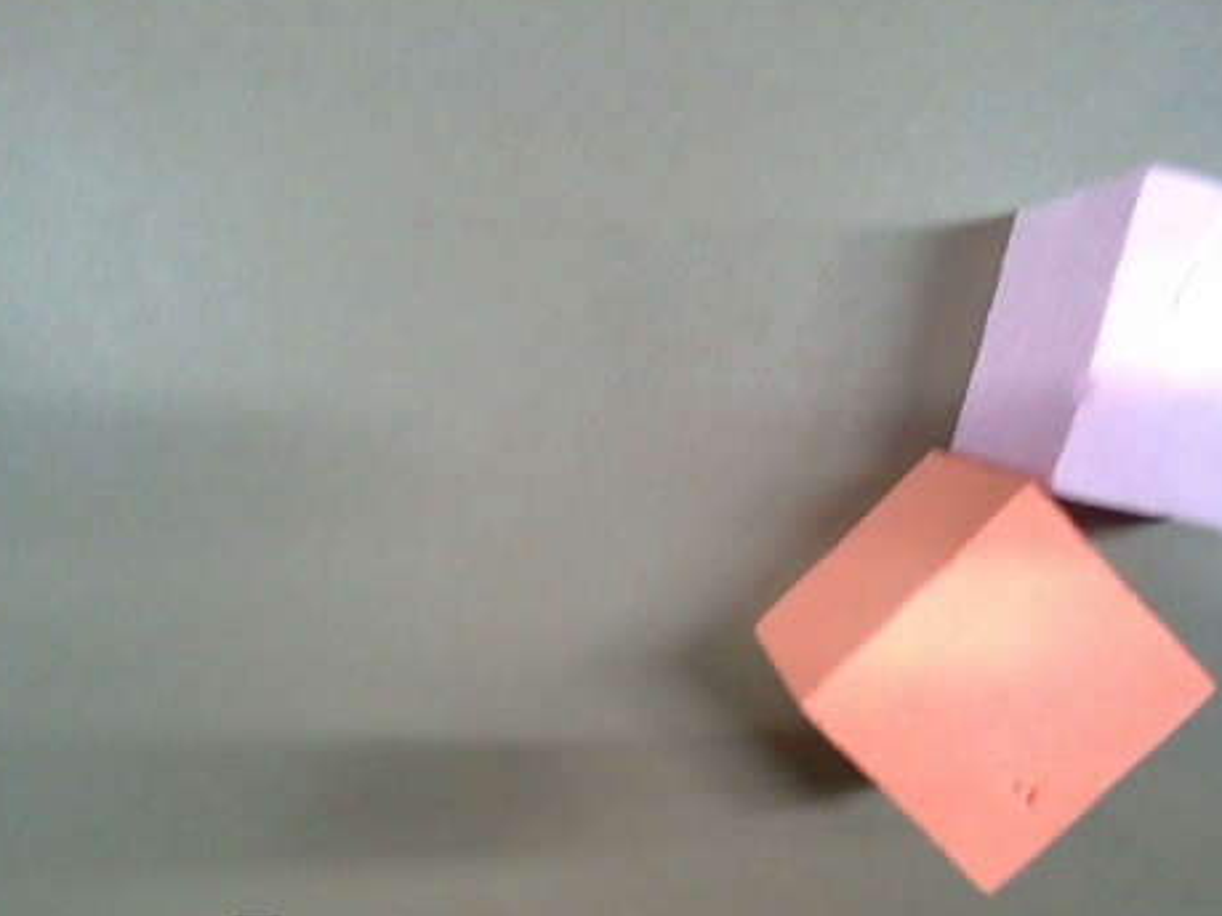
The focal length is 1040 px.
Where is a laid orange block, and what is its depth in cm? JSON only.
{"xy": [962, 645], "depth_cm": 19.8}
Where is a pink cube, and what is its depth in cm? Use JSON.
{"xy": [1199, 355], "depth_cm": 18.9}
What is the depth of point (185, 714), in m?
0.25
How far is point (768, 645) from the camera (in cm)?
24.0
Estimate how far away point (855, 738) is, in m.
0.20
